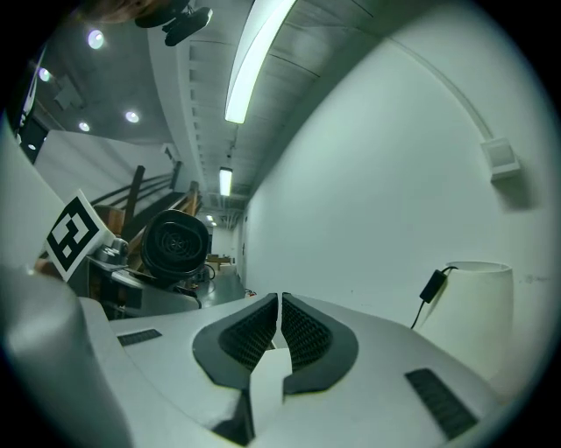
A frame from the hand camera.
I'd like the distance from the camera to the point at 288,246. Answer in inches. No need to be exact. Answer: Looks like 41 inches.
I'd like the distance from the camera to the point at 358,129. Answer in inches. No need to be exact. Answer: Looks like 19 inches.
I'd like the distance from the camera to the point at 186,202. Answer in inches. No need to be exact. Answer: Looks like 86 inches.
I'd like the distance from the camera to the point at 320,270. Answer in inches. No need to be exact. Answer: Looks like 26 inches.
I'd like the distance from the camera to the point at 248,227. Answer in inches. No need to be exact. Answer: Looks like 121 inches.
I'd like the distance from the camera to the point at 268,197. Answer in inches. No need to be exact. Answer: Looks like 68 inches.
